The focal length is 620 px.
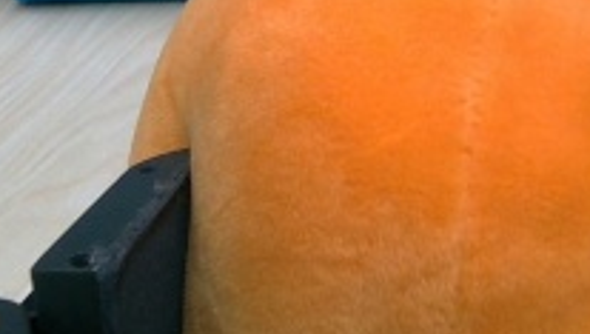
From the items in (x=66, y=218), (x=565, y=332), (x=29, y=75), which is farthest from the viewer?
(x=29, y=75)

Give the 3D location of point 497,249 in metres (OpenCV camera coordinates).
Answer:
(0.022, 0.009, 0.064)

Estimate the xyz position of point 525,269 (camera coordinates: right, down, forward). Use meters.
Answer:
(0.025, 0.011, 0.064)

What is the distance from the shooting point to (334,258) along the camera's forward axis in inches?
2.70

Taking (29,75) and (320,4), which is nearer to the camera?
(320,4)

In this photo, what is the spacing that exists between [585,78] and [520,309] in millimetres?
30

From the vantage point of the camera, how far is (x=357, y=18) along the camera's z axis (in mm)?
76

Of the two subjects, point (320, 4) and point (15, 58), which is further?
point (15, 58)

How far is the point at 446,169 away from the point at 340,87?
16 mm

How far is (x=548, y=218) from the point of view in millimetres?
66

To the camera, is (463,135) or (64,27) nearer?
(463,135)

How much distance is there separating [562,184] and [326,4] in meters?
0.036

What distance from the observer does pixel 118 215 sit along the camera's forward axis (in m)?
0.076

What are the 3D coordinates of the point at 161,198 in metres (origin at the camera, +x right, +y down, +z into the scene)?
(-0.016, 0.004, 0.079)

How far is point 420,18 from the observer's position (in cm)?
7.4

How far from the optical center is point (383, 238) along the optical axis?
0.067m

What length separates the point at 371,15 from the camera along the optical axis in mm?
75

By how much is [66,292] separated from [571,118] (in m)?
0.059

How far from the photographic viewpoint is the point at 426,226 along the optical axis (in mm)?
66

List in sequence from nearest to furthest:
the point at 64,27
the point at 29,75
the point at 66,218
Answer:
1. the point at 66,218
2. the point at 29,75
3. the point at 64,27

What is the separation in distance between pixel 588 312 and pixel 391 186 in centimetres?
2.5

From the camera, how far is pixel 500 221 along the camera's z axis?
0.214ft
